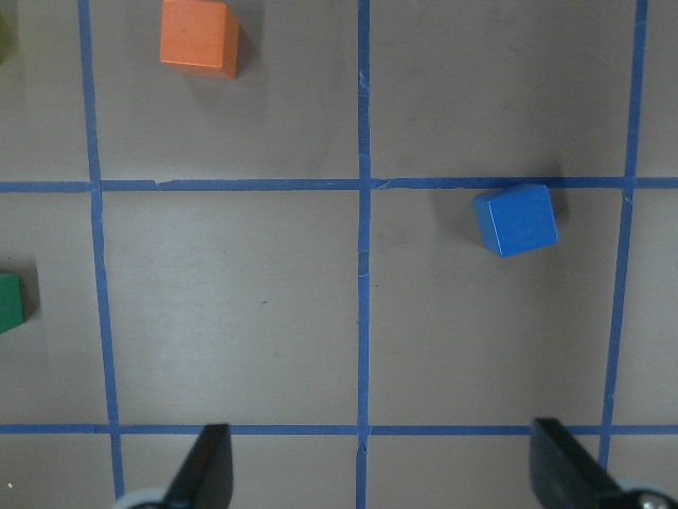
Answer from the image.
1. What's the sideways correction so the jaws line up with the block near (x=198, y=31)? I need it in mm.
Looks like 125 mm left.
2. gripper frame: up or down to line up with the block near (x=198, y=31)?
Go up.
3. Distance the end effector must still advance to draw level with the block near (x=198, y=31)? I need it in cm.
24.2 cm ahead.
